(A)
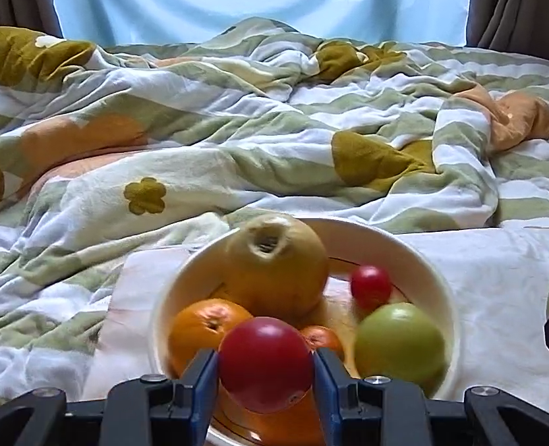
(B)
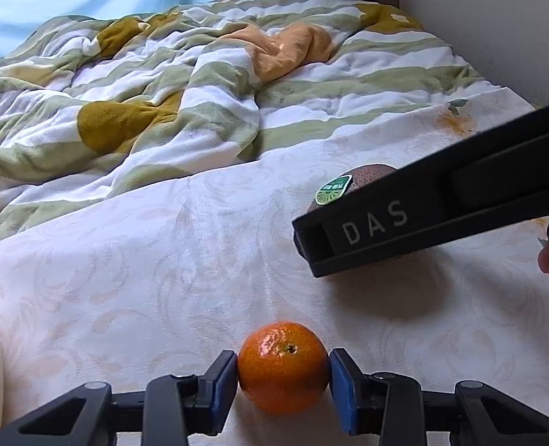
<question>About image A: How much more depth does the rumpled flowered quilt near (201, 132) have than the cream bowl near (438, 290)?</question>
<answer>approximately 0.569 meters</answer>
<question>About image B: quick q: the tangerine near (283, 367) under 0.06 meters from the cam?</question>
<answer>no</answer>
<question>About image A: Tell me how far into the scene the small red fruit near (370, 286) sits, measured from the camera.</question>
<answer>approximately 0.327 meters</answer>
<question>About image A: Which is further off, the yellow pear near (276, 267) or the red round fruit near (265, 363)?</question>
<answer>the yellow pear</answer>
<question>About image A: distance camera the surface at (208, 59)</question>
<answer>approximately 1.067 meters</answer>
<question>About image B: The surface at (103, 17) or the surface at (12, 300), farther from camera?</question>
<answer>the surface at (103, 17)</answer>
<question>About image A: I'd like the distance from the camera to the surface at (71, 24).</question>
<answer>approximately 1.416 meters</answer>
